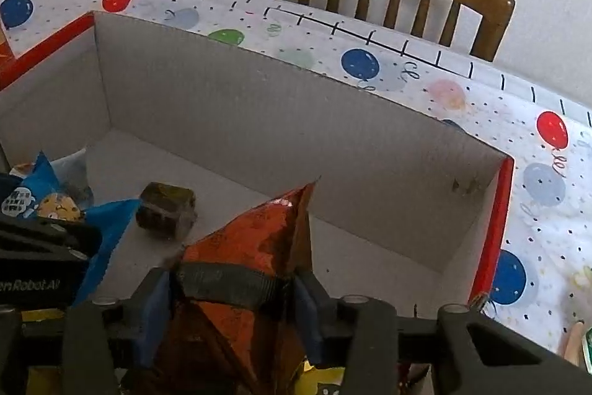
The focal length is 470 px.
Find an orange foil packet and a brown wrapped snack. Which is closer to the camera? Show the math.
Orange foil packet: at (248, 244), depth: about 13.1 cm
Brown wrapped snack: at (167, 210), depth: about 27.3 cm
Depths: 13.1 < 27.3
Closer: orange foil packet
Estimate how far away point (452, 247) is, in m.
0.249
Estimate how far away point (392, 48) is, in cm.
44.5
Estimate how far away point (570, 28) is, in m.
0.840
